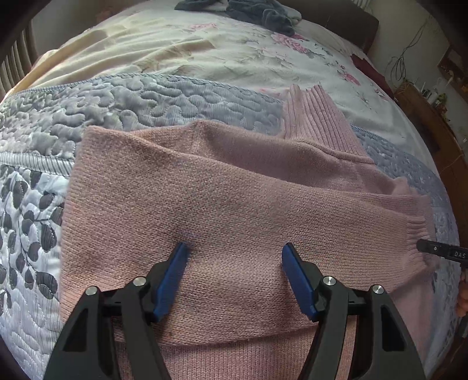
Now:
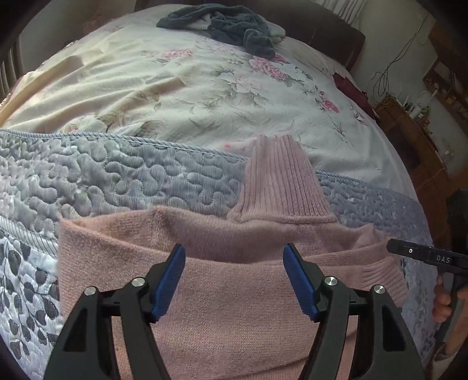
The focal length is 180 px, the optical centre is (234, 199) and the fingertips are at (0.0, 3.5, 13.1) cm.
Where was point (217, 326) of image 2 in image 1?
[266, 254]
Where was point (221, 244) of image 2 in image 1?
[269, 159]
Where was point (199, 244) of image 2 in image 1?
[244, 158]
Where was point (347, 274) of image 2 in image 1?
[391, 219]
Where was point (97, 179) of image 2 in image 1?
[132, 104]
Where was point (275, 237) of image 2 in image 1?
[321, 164]
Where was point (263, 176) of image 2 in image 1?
[300, 115]
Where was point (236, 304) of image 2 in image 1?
[289, 227]
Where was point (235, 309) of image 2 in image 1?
[287, 234]
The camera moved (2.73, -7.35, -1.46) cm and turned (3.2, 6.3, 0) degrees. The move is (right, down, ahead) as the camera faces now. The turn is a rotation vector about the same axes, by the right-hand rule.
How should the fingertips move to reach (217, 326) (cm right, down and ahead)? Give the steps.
Match in image 1: (266, 254)
Lens distortion: too large to triangulate
Estimated depth ≈ 13.6 cm
Right of the camera ≈ -1.6 cm
Down from the camera ≈ 11.8 cm
From the fingertips = (right, down, depth) - fingertips = (-1.6, 11.8, 13.6) - (0.0, 3.5, 13.1) = (-1.6, 8.3, 0.5) cm
Between the fingers? no
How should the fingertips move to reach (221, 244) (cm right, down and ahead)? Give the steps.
Match in image 1: (269, 159)
Lens distortion: small
Corrected for the turn = (269, 159) rotated by (-3.2, -6.3, 0) degrees = (249, 170)
Disparity in y = 170 - 244 = -74 px
Pixels from centre = 170 - 199 = -29 px
Depth = (focal length * move down - pixels from centre * move ahead) / disparity = (180 * (-7.35) - (-29) * (-1.46)) / (-74) = (-1323 - 42.34) / (-74) = -1365.34 / (-74) = 18.5 cm
Right of the camera ≈ -1.3 cm
Down from the camera ≈ 4.8 cm
From the fingertips = (right, down, depth) - fingertips = (-1.3, 4.8, 18.5) - (0.0, 3.5, 13.1) = (-1.3, 1.3, 5.4) cm
Between the fingers? no
